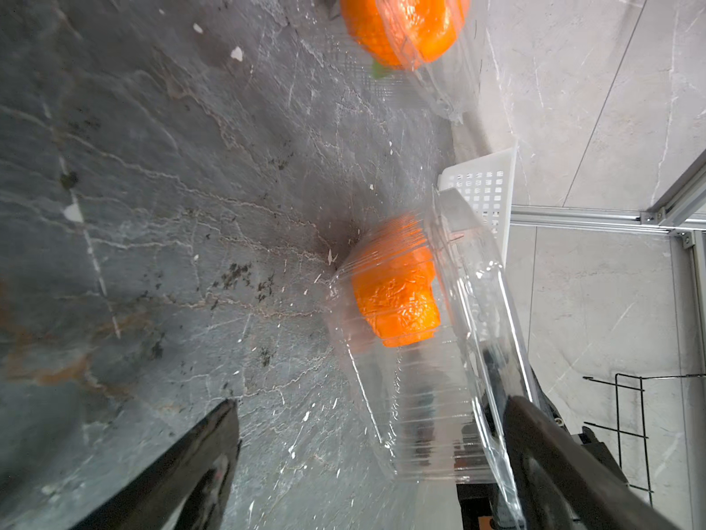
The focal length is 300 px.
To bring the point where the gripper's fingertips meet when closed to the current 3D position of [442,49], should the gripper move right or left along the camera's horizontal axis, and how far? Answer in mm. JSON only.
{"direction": "right", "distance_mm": 38}

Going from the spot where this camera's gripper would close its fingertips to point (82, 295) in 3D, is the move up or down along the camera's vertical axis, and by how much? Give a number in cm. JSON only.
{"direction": "up", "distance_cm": 3.9}

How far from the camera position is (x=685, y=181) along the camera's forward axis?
0.475 meters

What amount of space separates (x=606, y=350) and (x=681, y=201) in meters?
0.291

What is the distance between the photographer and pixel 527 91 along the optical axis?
0.415 m

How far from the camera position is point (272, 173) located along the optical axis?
14.1cm

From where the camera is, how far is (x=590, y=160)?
49.4cm

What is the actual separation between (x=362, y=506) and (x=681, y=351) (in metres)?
0.640

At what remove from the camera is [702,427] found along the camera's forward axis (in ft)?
1.552

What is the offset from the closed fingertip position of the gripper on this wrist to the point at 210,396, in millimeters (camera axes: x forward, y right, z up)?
(30, -65, -3)

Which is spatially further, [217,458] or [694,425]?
[694,425]

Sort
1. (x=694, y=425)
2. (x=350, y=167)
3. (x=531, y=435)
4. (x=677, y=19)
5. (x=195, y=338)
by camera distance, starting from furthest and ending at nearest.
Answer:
(x=694, y=425)
(x=677, y=19)
(x=350, y=167)
(x=195, y=338)
(x=531, y=435)

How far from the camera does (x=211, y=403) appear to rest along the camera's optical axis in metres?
0.127

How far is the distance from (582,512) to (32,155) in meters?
0.145

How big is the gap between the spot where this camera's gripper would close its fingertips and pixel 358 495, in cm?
24.7

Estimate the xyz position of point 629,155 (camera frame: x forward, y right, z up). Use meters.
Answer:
(0.463, 0.472, 0.174)

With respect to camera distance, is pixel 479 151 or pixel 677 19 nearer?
pixel 677 19

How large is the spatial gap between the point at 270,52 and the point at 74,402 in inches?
5.38

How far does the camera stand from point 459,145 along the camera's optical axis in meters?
0.550

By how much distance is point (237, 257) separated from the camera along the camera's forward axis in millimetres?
130

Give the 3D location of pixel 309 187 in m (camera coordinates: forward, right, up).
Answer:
(0.169, -0.024, 0.041)

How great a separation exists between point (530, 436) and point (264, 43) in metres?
0.168

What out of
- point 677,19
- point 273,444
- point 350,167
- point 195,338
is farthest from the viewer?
point 677,19

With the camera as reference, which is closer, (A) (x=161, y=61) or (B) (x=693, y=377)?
(A) (x=161, y=61)

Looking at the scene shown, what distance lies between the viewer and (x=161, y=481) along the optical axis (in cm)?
6.8

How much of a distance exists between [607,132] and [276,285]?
0.566m

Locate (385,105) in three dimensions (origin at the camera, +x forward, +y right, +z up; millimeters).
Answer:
(245, 28, 126)
